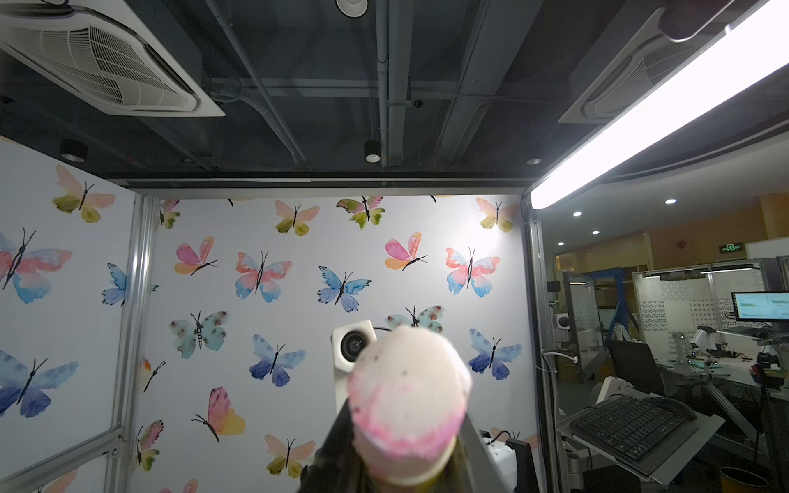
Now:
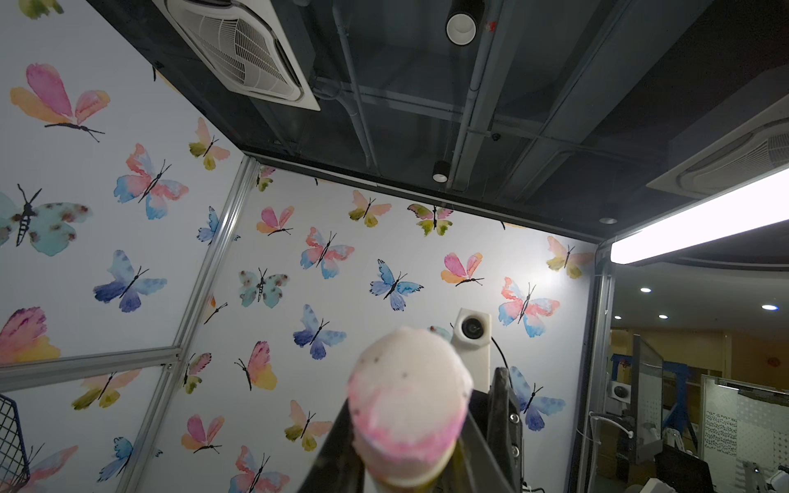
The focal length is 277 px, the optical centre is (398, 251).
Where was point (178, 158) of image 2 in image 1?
[43, 221]
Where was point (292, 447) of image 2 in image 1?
[279, 479]
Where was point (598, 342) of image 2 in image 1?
[538, 284]
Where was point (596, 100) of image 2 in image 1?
[499, 49]
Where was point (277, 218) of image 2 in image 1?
[197, 253]
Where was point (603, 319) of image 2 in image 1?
[538, 262]
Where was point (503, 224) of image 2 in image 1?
[434, 198]
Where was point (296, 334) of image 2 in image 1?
[252, 368]
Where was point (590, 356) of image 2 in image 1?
[533, 298]
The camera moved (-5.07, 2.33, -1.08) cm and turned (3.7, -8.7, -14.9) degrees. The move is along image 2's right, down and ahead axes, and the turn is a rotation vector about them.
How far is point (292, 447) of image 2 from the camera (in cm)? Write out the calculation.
Match in image 1: (279, 479)
Lens distortion: small, but non-square pixels can throw off triangulation
Depth by eye ≈ 68.8 cm
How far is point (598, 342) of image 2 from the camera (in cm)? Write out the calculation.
Match in image 1: (538, 284)
Lens distortion: small
With the camera's turn undone = (538, 284) rotated by (-3.7, 8.7, 14.9) degrees = (580, 351)
Disparity in x = 580 − 598 = -18 px
Pixels from centre = 580 − 398 = 182 px
Depth = (focal length × move right − pixels from centre × move ahead) ÷ disparity = (277 × (-5.07) − 182 × (-1.08)) ÷ (-18) = (-1404.39 − (-196.56)) ÷ (-18) = -1207.83 ÷ (-18) = 67.1 cm
